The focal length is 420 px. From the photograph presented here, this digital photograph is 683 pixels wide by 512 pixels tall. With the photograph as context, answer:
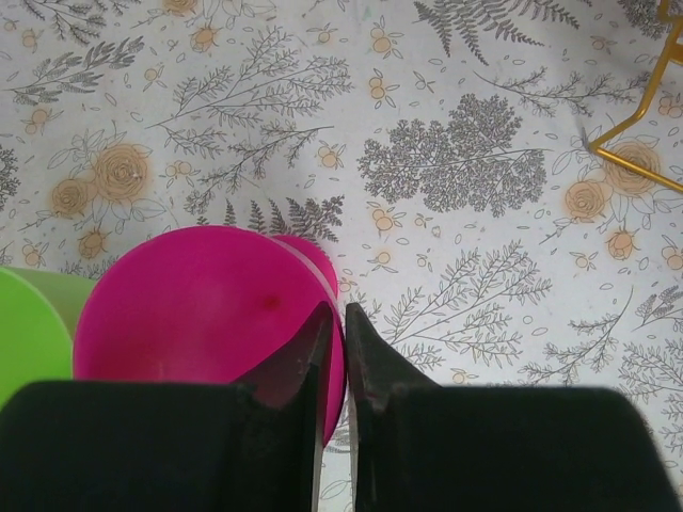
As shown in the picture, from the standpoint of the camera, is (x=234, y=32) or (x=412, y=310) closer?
(x=412, y=310)

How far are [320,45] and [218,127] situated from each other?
9.7 centimetres

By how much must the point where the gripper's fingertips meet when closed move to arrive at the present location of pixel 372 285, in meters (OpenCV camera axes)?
(0.024, -0.002, 0.139)

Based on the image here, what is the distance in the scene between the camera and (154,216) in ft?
0.976

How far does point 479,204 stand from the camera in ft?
0.954

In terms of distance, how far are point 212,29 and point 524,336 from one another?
1.042 ft

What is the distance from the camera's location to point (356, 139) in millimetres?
297

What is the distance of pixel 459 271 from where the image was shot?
0.288 meters

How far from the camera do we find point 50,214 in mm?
300

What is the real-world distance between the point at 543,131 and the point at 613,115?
0.051m

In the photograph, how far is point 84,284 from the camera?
6.46 inches

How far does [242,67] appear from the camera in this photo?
1.000 feet

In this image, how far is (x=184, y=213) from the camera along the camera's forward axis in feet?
0.975

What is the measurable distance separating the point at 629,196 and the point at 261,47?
0.936ft

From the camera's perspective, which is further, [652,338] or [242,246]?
[652,338]

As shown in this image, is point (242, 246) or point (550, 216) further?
point (550, 216)

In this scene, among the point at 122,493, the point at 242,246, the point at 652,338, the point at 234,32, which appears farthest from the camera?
the point at 234,32

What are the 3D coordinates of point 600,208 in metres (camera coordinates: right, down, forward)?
(0.180, -0.037, 0.288)

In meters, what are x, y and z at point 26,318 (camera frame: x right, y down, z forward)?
(-0.115, 0.021, 0.149)

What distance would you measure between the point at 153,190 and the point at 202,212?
0.040 metres

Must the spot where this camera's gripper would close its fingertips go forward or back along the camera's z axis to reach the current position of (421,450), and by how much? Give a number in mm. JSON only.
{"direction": "back", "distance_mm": 114}

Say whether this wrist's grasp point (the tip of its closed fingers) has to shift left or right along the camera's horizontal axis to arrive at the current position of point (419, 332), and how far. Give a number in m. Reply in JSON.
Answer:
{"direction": "right", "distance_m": 0.056}

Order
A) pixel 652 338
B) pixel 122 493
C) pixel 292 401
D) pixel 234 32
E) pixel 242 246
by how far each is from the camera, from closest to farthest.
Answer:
pixel 122 493, pixel 292 401, pixel 242 246, pixel 652 338, pixel 234 32

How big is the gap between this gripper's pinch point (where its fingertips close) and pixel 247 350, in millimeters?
52

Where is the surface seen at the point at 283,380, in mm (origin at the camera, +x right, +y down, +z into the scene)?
(-12, 23, 81)

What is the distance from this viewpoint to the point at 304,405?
0.073 metres

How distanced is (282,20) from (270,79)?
4.7 centimetres
